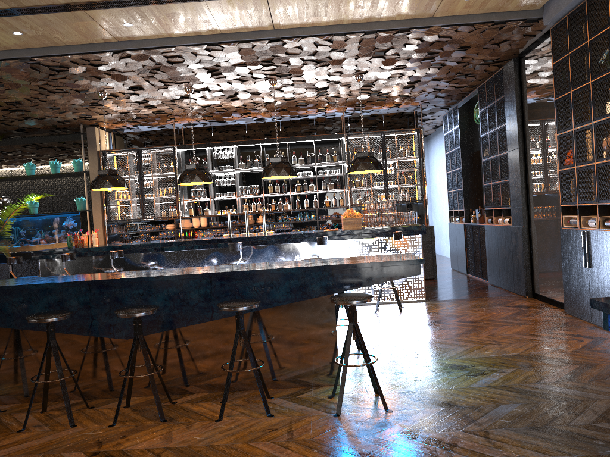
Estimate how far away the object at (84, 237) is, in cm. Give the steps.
Opposite edges: (82, 228), (82, 247)
True size ≈ 29.9 cm
Apparent size = 247 − 228 = 19 px
Focal length ≈ 530 px
Depth = focal length × true size / apparent size = 530 × 29.9 / 19 = 834.1 cm
